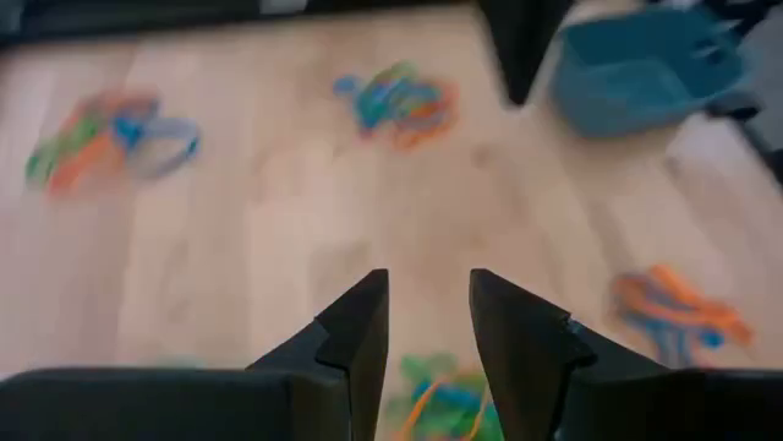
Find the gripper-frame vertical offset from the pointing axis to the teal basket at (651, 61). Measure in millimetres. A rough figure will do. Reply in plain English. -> Move 75 mm up.
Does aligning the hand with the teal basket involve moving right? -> yes
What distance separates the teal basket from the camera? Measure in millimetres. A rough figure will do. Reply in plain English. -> 415 mm or so.
